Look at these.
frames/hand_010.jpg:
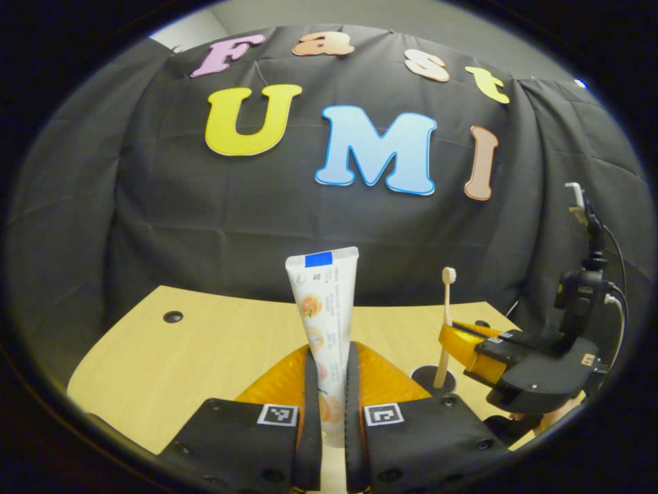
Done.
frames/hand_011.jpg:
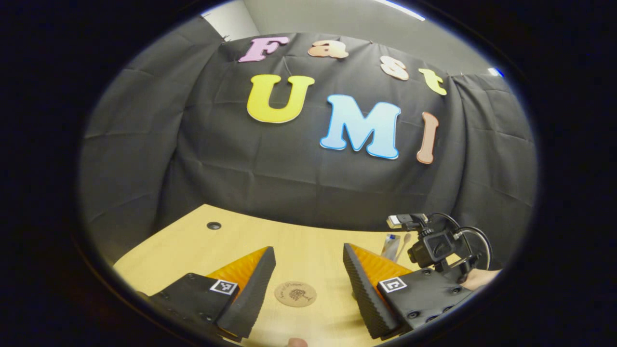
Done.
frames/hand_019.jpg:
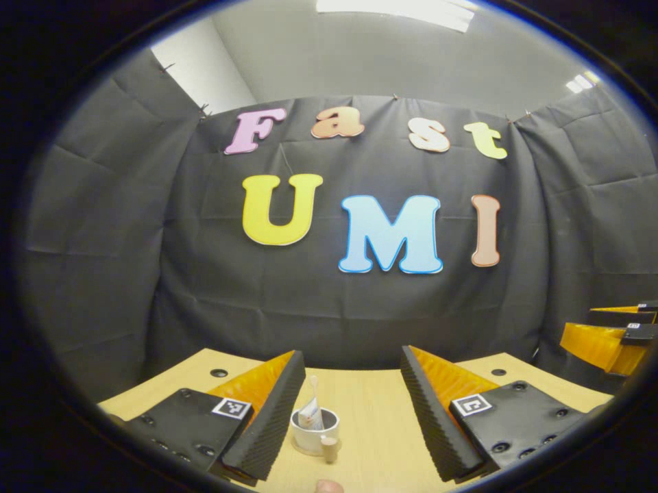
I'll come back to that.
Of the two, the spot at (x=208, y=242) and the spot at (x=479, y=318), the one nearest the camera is the spot at (x=479, y=318).
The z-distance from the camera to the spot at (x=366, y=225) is 871 millimetres.
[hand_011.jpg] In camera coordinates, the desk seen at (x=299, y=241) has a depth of 522 millimetres.
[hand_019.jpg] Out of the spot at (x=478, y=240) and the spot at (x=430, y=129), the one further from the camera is the spot at (x=430, y=129).
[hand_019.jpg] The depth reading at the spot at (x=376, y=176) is 910 millimetres.
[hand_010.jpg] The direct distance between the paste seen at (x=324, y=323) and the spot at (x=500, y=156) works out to 1068 millimetres.
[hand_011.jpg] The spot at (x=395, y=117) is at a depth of 714 millimetres.
